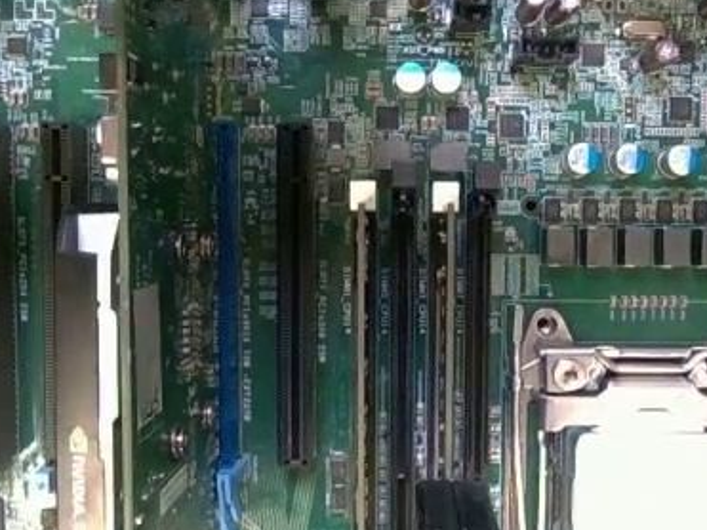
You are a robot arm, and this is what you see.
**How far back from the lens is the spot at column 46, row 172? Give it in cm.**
20.0 cm.

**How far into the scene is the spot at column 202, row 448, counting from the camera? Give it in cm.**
18.0 cm.

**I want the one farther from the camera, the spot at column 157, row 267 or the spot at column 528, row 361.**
The spot at column 528, row 361.

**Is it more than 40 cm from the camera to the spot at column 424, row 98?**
No.

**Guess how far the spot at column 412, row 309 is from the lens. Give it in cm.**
20.0 cm.

